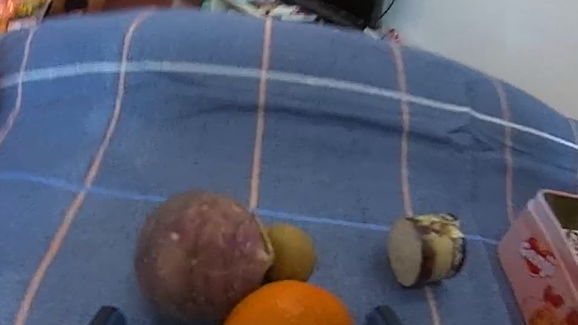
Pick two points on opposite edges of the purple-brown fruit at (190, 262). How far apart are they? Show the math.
Physical size ≈ 4.8 cm
Opposite edges: (147, 302), (248, 210)
Size in the image = √((248 - 147)² + (302 - 210)²) = 137 px
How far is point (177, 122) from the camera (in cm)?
21.4
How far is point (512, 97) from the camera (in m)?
0.218
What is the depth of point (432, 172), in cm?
21.0
